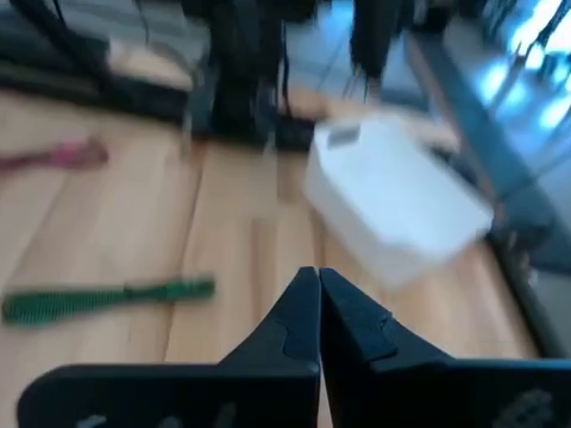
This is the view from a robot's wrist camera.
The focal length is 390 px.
nearer item, the spot at 186,299 vs the spot at 236,80: the spot at 186,299
larger camera distance the spot at 551,206 or the spot at 507,120: the spot at 507,120
the spot at 553,176 vs the spot at 187,252 closest: the spot at 187,252
